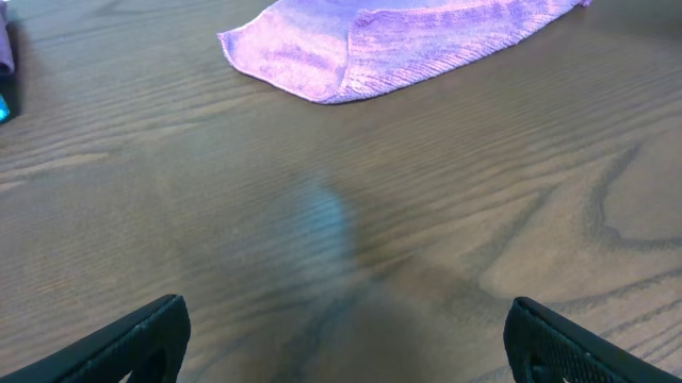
Q1. How far sideways must you move the gripper to be aligned with the cloth @ 339,51?
A1. 0.4cm left

Q2. In this camera frame, is the cloth @ 339,51 above or below where the gripper is pointing, i.e. should it move up or down?
A2. up

Q3. So how far away from us is the cloth @ 339,51 in this picture?
A3. 32.2cm

